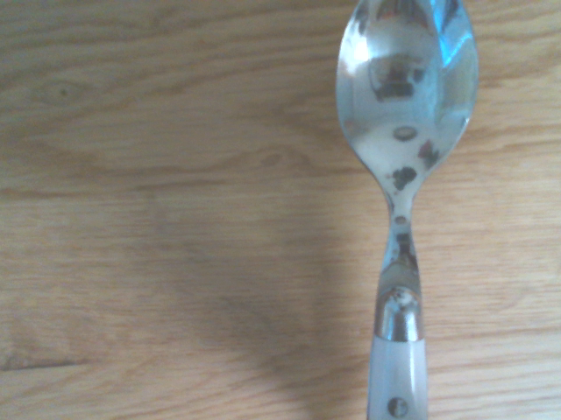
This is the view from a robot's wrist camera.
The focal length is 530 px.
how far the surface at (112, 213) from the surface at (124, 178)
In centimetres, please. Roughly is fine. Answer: 1 centimetre.
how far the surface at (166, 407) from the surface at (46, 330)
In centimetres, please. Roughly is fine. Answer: 4 centimetres.
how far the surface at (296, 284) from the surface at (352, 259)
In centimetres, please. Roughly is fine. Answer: 2 centimetres.
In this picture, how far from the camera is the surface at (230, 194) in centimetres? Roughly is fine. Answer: 17 centimetres.
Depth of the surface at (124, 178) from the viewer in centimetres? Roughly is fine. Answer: 16 centimetres.
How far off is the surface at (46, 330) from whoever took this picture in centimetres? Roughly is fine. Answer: 17 centimetres.
